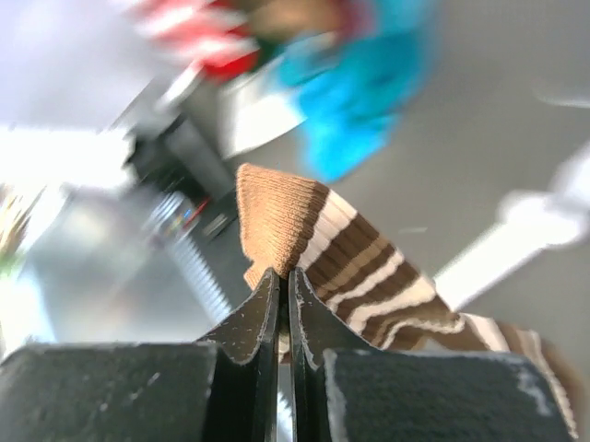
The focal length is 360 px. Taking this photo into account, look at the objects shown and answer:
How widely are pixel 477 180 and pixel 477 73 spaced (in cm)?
14.5

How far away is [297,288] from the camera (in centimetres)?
11.4

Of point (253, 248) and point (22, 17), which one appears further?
point (22, 17)

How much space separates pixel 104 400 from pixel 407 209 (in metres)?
0.45

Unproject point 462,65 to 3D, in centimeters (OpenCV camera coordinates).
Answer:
(21.9, -20.7, 46.7)

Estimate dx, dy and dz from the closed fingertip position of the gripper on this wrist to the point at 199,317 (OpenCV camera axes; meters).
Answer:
(-0.143, 0.123, 0.405)

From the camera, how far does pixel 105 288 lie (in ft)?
2.16

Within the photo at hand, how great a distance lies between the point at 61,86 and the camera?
2.209ft

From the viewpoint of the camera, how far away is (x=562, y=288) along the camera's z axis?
1.203 ft

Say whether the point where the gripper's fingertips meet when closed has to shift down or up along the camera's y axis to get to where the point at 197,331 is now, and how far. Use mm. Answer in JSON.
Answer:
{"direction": "down", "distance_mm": 143}

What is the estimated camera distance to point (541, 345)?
36.4 cm

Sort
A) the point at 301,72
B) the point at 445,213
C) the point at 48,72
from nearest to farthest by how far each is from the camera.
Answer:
the point at 445,213
the point at 301,72
the point at 48,72

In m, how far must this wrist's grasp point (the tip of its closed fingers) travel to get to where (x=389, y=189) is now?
0.35

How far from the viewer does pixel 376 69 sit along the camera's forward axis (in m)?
0.46

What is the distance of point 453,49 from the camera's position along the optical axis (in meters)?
0.48

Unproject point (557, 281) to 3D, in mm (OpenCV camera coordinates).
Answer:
(272, 59, 370)

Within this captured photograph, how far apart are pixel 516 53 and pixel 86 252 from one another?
78.2 centimetres

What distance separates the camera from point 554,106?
16.08 inches

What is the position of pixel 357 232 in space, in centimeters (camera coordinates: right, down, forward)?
(2.7, 0.4, 15.9)

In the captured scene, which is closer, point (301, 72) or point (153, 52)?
point (301, 72)

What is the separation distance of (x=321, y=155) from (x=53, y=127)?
56.8cm

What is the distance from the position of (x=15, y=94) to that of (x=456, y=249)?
773 millimetres

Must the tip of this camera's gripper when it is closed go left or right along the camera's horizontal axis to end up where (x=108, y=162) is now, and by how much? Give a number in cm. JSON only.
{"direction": "left", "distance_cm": 24.8}

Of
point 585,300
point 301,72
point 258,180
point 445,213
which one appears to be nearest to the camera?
point 258,180

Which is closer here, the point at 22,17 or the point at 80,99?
the point at 22,17

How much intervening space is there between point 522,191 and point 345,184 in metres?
0.21

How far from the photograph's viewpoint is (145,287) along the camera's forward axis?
617mm
